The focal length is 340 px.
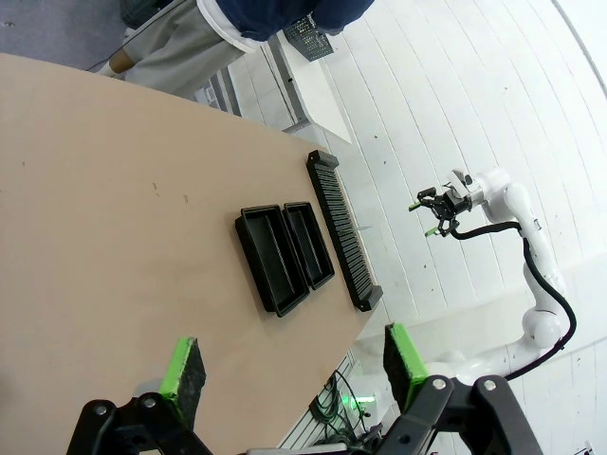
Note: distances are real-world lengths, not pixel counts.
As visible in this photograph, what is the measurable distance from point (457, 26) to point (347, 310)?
1948 millimetres

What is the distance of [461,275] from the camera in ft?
6.301

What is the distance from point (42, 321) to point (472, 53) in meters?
2.303

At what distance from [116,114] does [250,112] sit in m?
2.295

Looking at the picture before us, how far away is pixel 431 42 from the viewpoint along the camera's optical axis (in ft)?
5.994

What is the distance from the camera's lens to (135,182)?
1.305ft

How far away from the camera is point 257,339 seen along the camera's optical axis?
521 mm

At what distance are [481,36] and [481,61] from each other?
0.592 feet

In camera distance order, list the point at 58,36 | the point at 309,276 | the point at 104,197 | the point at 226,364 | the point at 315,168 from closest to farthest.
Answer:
1. the point at 104,197
2. the point at 226,364
3. the point at 309,276
4. the point at 315,168
5. the point at 58,36

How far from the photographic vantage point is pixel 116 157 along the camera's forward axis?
377 mm

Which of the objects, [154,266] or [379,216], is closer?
[154,266]

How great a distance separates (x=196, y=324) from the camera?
41.9 centimetres

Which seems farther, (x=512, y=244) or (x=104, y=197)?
(x=512, y=244)

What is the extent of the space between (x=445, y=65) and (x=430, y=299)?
1469mm

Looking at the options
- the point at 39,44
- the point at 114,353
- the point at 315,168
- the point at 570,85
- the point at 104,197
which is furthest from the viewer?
the point at 570,85

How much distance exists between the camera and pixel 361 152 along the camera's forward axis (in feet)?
6.911

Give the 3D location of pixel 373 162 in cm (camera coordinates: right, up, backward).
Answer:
(45.0, 43.5, -208.4)

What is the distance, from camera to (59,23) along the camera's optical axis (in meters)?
1.221

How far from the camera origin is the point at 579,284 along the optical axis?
1.555m

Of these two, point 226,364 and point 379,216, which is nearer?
point 226,364

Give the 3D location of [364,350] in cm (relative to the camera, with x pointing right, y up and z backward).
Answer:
(43.2, -81.2, -221.6)

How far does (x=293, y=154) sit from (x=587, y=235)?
1.860m

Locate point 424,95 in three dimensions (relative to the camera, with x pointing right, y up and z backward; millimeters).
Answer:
(756, 840, -1895)
